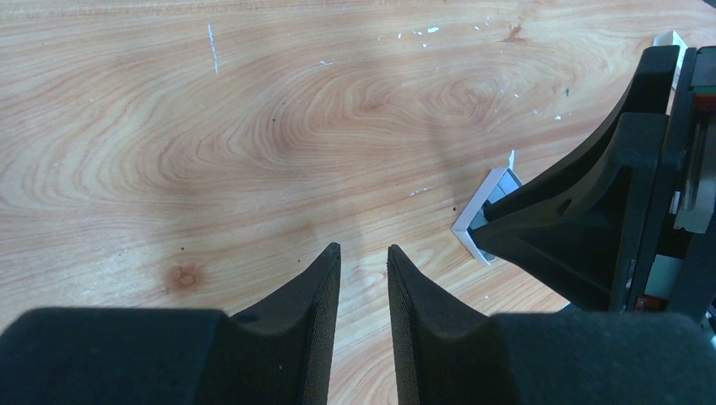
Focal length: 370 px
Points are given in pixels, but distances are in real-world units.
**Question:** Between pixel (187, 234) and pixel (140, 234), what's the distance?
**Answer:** 1.8 cm

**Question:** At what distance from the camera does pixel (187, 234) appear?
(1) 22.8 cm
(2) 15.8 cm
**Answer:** (2)

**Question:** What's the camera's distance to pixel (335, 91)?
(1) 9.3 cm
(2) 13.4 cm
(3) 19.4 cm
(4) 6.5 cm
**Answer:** (3)

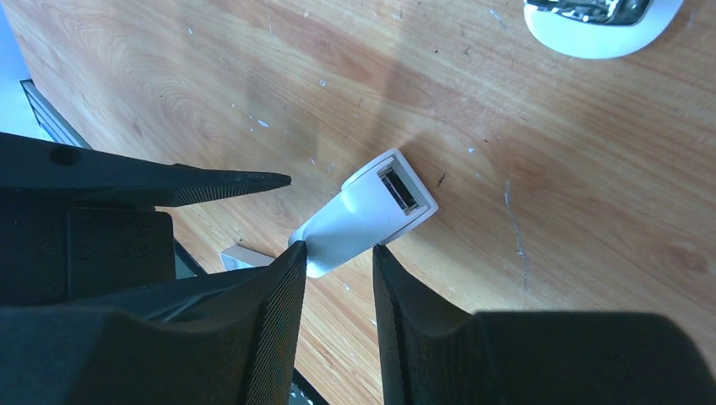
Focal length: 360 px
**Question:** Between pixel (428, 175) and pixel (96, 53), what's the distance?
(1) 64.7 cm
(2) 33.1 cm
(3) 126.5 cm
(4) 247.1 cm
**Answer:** (2)

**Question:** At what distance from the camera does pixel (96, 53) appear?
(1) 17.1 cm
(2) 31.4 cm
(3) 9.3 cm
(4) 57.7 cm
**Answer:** (2)

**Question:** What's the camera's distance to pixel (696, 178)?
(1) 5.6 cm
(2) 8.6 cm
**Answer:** (2)

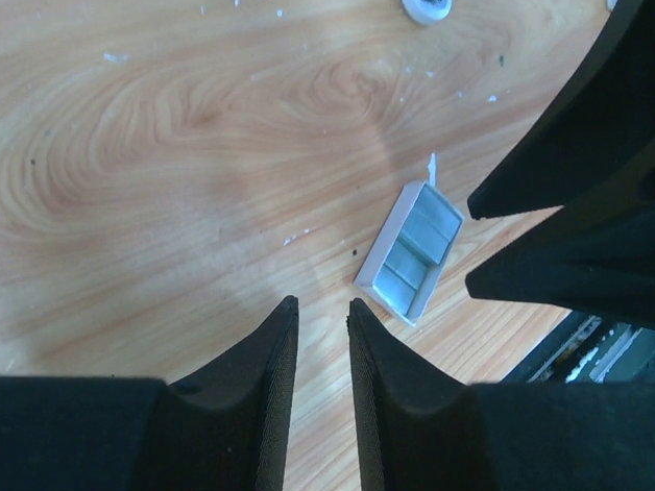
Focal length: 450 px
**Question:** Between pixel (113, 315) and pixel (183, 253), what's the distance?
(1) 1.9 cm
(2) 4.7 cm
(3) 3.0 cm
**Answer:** (3)

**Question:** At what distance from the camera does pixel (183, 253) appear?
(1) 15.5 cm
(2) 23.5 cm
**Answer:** (1)

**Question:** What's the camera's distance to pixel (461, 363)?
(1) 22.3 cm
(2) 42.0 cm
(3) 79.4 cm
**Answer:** (1)

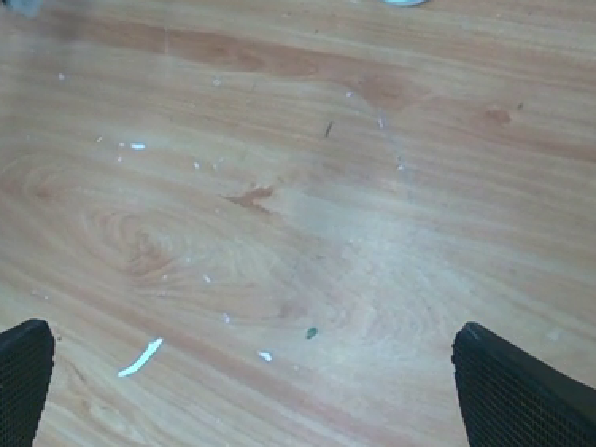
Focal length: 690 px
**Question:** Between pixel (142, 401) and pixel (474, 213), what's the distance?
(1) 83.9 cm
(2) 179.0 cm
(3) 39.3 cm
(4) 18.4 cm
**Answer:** (4)

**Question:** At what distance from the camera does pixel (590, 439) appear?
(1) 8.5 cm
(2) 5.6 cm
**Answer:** (1)

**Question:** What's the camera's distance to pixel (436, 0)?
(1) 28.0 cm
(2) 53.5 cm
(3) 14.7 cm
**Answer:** (1)

